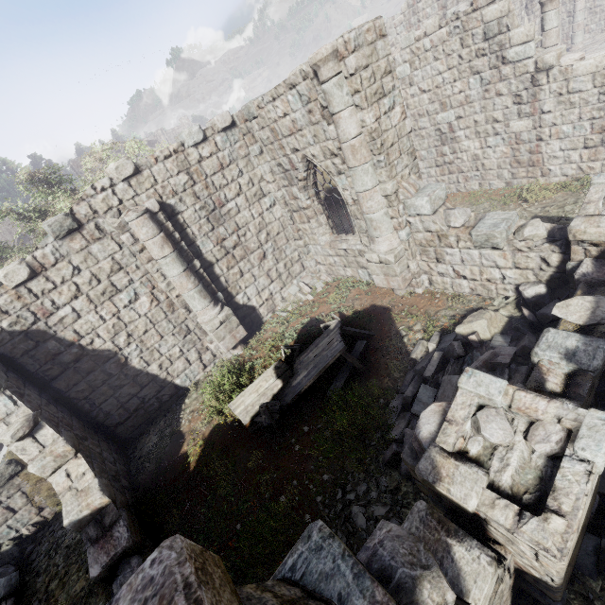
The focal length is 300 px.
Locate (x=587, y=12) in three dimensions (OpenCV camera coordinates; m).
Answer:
(18.93, -19.25, 20.09)

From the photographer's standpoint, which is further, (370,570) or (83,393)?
(83,393)

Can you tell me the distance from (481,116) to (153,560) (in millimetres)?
14349

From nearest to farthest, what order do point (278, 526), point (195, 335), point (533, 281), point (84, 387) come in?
point (278, 526) < point (533, 281) < point (84, 387) < point (195, 335)

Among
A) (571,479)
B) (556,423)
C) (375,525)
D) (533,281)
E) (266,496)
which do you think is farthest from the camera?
(533,281)

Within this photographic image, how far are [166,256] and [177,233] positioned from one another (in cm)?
85

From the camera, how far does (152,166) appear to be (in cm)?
860

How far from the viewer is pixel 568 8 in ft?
67.5

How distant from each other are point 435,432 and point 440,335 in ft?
13.3

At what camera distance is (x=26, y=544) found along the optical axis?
26.5 ft

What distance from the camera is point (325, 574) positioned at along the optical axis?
1.79 meters

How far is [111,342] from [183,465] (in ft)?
13.3

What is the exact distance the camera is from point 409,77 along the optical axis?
39.0ft

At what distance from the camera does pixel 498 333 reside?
261 inches

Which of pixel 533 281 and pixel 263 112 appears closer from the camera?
pixel 533 281

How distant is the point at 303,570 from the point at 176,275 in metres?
8.44

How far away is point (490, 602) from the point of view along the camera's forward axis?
2.87 metres

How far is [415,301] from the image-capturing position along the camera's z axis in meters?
8.95

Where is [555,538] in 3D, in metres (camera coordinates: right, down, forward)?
(2.12, 1.98, 2.54)

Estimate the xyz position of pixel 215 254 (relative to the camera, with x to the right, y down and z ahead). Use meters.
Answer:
(-2.95, -1.61, 10.22)

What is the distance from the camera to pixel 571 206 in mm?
9203

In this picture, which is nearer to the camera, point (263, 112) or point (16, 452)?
point (16, 452)

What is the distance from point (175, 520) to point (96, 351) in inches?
195
